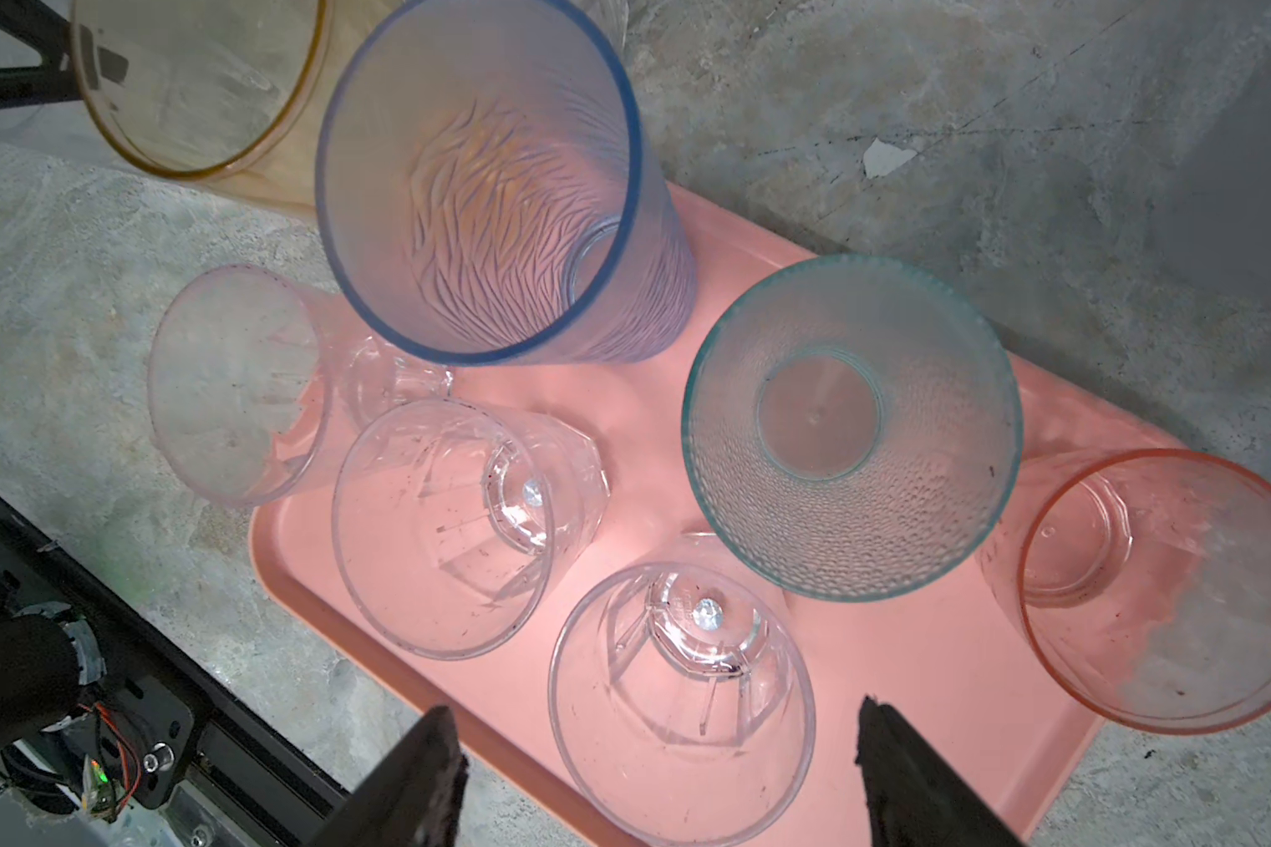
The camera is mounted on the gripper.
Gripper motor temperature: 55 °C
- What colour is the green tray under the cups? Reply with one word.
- Pink
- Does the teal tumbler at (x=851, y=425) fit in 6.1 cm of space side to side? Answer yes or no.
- No
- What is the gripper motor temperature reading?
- The gripper motor temperature reads 55 °C.
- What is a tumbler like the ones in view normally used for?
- It is normally used for holding drinks.
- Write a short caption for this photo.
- Clear and tinted cups around a tray
